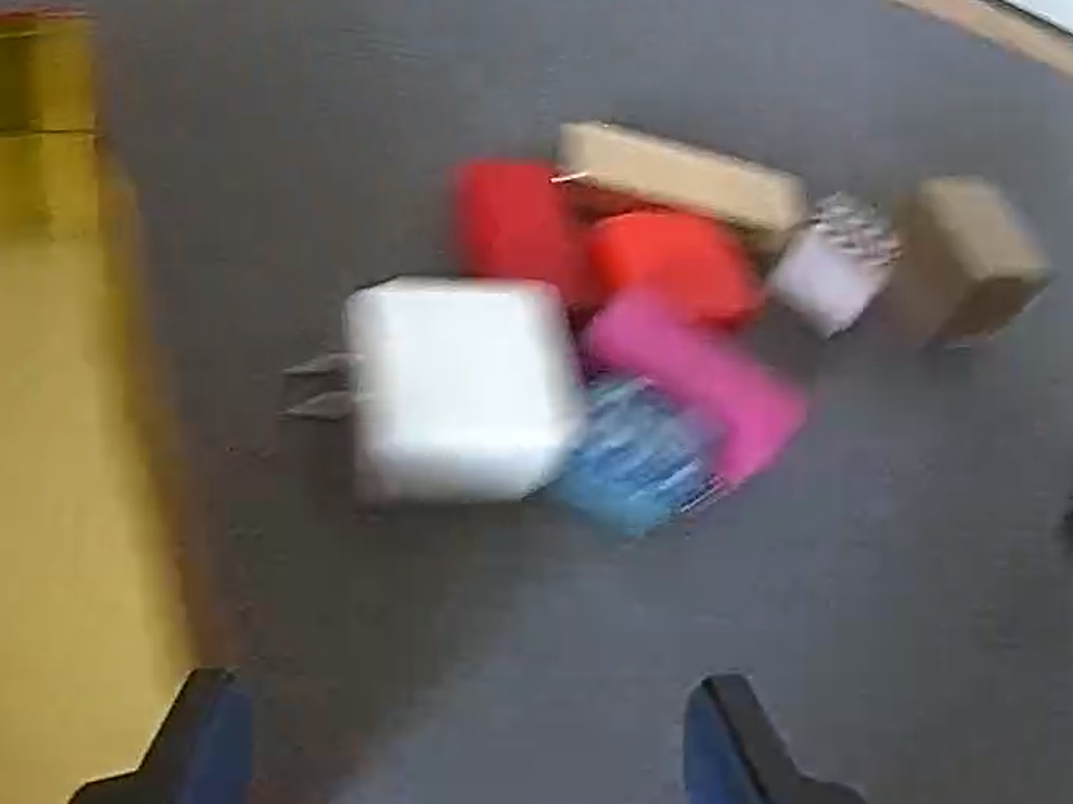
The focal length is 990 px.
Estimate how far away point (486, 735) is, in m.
0.245
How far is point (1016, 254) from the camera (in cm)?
34.6
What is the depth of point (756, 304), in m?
0.327
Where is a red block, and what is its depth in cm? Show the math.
Pixel: (514, 219)
Edges: (464, 262), (577, 220)
Size in the image = sqrt((577 - 464)^2 + (262 - 220)^2) = 121 px
Actual size ≈ 4.1 cm
Depth = focal length * actual size / size in the image = 990 * 4.1 / 121 = 33.5 cm
